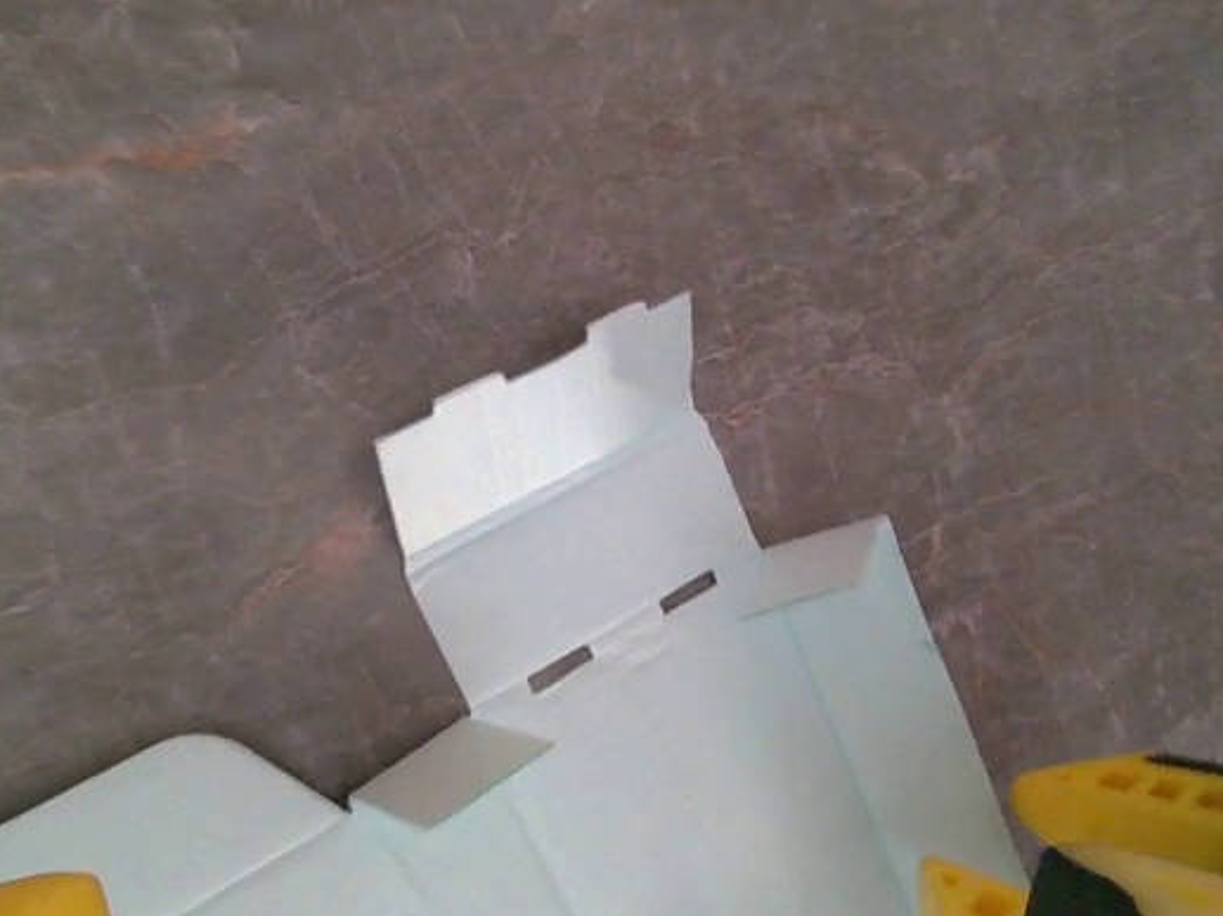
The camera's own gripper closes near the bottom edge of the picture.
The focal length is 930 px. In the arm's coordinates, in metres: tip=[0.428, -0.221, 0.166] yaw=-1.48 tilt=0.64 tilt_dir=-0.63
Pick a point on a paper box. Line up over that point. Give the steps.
Paper box: pixel (620, 898)
Spot straight below the gripper: (304, 705)
Offset right in the picture ≈ 0.087 m
Offset up in the picture ≈ -0.061 m
Picture right, in the arm's axes = (cos(yaw), sin(yaw)) = (cos(-1.48), sin(-1.48)) = (0.091, -0.996)
Picture up, in the arm's axes = (-sin(yaw), cos(yaw)) = (0.996, 0.091)
Move = offset right · picture right + offset up · picture up = 0.087 · (0.091, -0.996) + (-0.061) · (0.996, 0.091) = (-0.053, -0.092) m
Target = tip + move = (0.428, -0.221) + (-0.053, -0.092) = (0.375, -0.313) m
Distance to move = √((-0.053)² + (-0.092)²) = 0.106 m
Lined up before the move (within 0.02 m)? 0.106 ≥ 0.02, so no
